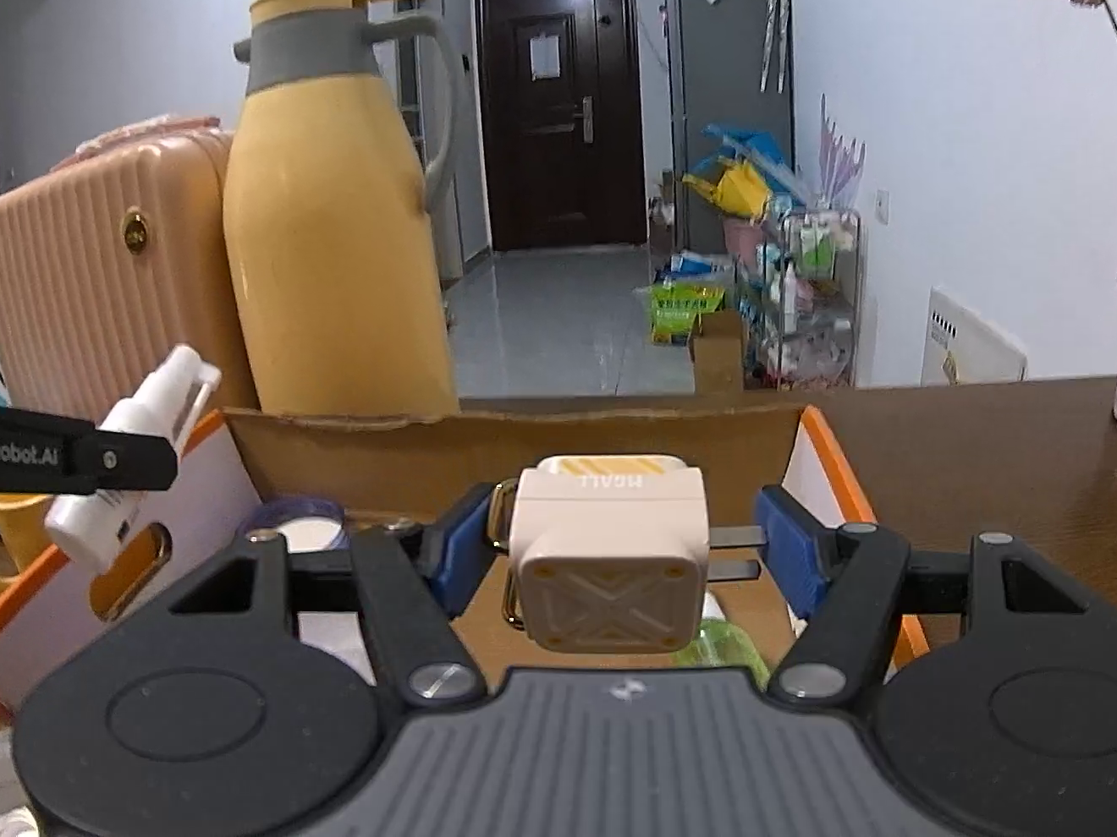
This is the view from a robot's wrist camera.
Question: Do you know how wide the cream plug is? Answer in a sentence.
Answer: The physical width of the cream plug comes out to 3.8cm.

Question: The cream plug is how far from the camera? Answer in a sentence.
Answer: Along the camera's viewing axis, the cream plug is 11.2cm out.

